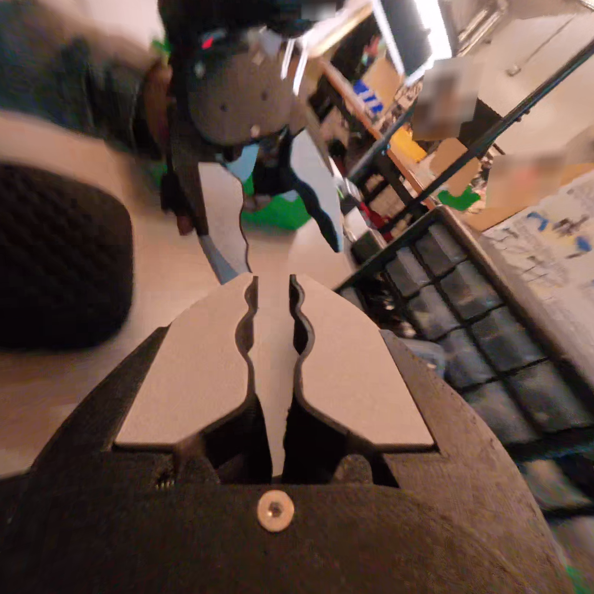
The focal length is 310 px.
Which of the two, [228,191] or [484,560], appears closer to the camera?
[484,560]

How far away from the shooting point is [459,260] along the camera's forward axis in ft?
1.177

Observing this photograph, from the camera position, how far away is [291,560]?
0.045 metres

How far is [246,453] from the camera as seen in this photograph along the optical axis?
0.874 ft

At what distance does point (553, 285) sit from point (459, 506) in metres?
0.537

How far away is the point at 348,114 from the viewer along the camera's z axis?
2.580m

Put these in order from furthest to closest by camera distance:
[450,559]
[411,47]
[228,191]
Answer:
[411,47]
[228,191]
[450,559]

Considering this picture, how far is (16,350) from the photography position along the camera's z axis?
0.202 m

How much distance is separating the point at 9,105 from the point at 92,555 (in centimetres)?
31.7

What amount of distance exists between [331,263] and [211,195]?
42.9 cm

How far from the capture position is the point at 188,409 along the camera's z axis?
6.9 centimetres

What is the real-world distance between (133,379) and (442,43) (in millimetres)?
938

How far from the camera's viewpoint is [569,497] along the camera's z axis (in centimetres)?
205.6

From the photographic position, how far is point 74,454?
58 millimetres

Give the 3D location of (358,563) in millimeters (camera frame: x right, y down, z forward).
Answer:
(9, 38, 45)

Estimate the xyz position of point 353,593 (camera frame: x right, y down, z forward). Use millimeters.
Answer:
(7, 40, 42)

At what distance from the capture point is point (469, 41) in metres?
4.866

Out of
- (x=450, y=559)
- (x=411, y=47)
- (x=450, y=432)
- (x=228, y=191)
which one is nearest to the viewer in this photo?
(x=450, y=559)

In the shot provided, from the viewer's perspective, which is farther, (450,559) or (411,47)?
(411,47)

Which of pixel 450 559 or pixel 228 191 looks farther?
pixel 228 191

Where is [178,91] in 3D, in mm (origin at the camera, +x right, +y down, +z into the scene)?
(-67, -114, 167)

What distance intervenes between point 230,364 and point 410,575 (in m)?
0.054

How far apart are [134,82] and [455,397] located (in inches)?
10.41
